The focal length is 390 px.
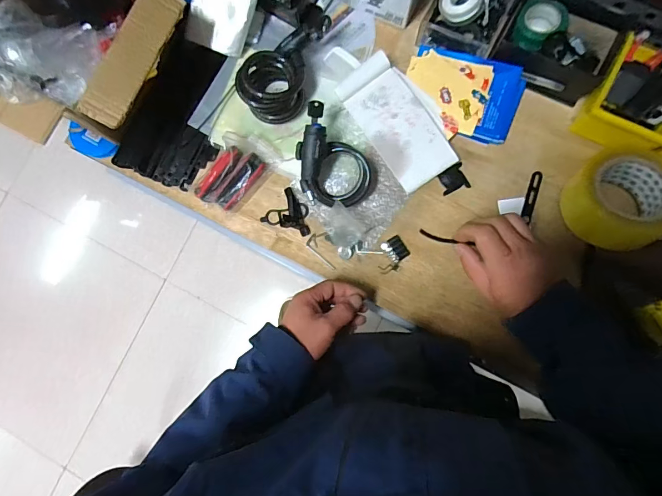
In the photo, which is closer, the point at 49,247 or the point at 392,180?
the point at 392,180

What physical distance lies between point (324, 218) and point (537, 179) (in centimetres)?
30.1

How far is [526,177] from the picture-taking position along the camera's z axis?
57.7cm

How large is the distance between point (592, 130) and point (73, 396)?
1702 mm

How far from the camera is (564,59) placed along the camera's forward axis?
0.555m

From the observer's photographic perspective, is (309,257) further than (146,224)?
No

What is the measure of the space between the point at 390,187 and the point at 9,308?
5.023 ft

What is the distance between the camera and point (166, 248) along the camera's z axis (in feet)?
4.603

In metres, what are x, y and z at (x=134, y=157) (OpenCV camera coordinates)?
(-0.295, -0.135, 0.568)

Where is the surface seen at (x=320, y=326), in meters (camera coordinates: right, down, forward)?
(-0.014, 0.091, 0.456)

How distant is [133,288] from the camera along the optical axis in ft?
4.641

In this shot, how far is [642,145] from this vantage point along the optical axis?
52.7 centimetres

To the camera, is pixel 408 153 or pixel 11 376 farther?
pixel 11 376

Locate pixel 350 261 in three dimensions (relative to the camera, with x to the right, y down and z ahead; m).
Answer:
(0.026, 0.020, 0.572)

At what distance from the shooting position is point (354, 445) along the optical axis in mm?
247

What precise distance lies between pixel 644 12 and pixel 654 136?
15.0 centimetres

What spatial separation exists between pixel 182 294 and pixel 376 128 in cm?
109.6

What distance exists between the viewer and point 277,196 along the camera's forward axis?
58.8 cm

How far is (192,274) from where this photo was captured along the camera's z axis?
55.15 inches

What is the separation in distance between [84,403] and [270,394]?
1.345 m

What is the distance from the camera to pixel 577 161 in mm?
566
